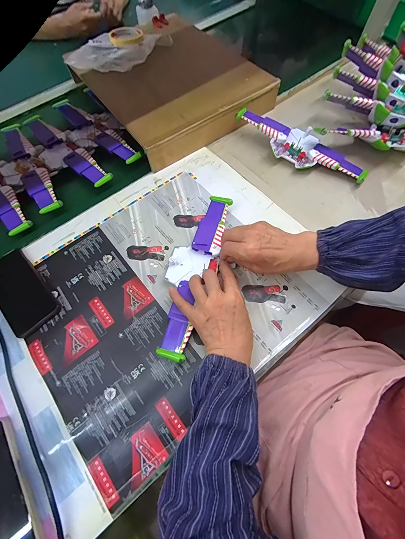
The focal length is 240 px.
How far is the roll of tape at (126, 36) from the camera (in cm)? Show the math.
Edges: (110, 41), (142, 32)
Physical size ≈ 9.0 cm
Size in pixels = √((142 - 110)² + (41 - 32)²) = 33 px
Distance = focal length · physical size / size in pixels = 240 · 9.0 / 33 = 65.5 cm
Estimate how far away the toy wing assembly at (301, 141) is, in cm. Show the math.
Edges: (239, 111), (362, 182)
Physical size ≈ 30.5 cm
Size in pixels = √((362 - 239)² + (182 - 111)²) = 142 px
Distance = focal length · physical size / size in pixels = 240 · 30.5 / 142 = 51.5 cm
